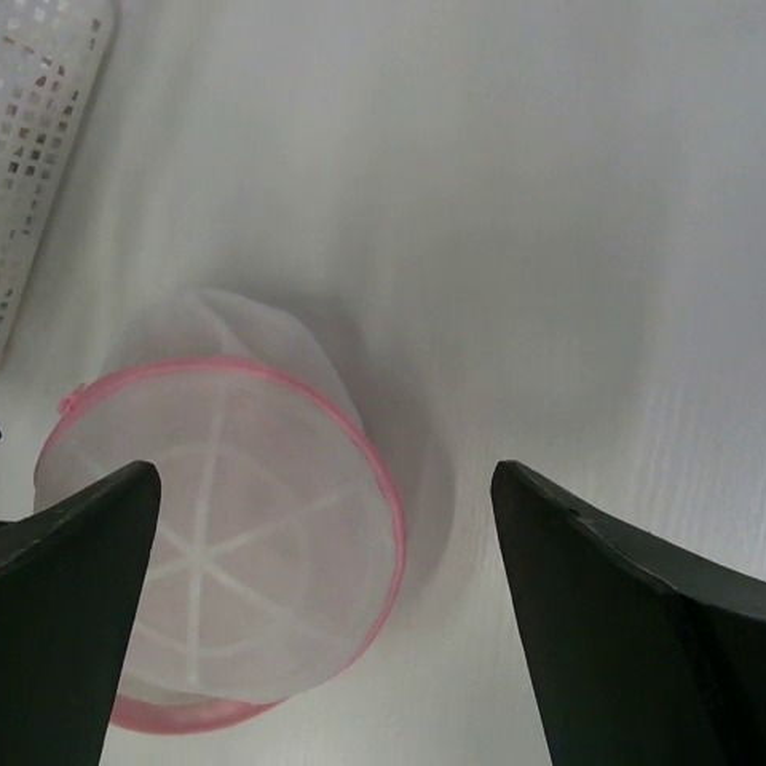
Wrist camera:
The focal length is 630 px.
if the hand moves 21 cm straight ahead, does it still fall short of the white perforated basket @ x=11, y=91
yes
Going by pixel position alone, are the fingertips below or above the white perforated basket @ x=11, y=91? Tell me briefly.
The fingertips appear below the white perforated basket @ x=11, y=91 in the photo.
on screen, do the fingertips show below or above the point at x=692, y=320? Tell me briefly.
In the photo, the fingertips are below the point at x=692, y=320.
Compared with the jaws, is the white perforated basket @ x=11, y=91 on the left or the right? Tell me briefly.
My answer: left.
